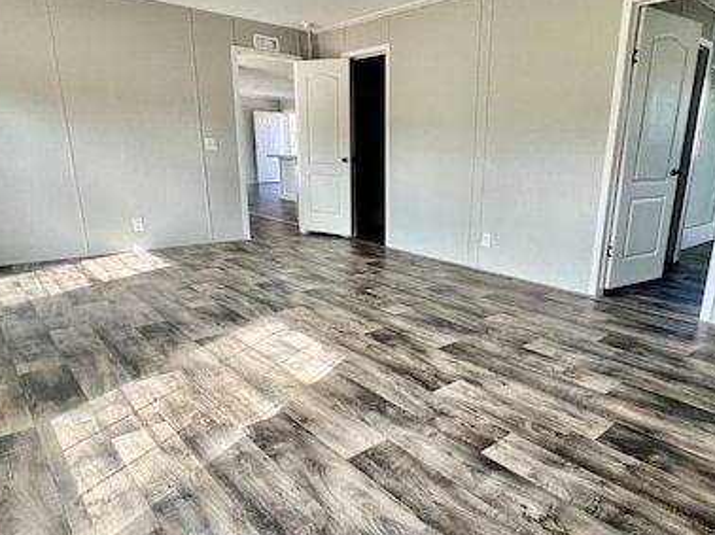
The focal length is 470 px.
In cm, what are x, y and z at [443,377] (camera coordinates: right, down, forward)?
(48, 60, 247)

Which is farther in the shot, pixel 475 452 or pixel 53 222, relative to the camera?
pixel 53 222

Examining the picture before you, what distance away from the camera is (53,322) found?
346 centimetres

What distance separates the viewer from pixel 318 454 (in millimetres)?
1899

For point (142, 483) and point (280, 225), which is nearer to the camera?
point (142, 483)

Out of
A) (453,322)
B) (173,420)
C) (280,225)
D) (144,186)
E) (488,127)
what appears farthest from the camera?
(280,225)

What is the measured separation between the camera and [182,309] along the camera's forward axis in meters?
3.70

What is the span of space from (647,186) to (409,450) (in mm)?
3280

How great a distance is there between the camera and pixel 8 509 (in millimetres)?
1718

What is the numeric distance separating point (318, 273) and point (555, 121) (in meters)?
2.52

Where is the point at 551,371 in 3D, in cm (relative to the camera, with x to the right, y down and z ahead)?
(110, 59, 250)

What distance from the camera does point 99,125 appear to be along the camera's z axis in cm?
519

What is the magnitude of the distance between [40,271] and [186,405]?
324 centimetres

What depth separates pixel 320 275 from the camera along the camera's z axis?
15.1 feet

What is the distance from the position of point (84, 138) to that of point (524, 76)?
13.9 ft

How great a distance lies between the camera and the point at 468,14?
443 centimetres

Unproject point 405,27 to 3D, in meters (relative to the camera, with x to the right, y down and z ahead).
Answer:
(0.56, -2.51, 5.11)

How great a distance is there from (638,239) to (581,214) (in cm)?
61

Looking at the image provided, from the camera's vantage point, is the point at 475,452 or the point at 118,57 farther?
the point at 118,57

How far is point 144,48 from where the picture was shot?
208 inches

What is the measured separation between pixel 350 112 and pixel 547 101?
9.01ft

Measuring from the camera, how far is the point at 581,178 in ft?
12.2

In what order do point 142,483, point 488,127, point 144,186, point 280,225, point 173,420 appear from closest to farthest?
point 142,483 → point 173,420 → point 488,127 → point 144,186 → point 280,225
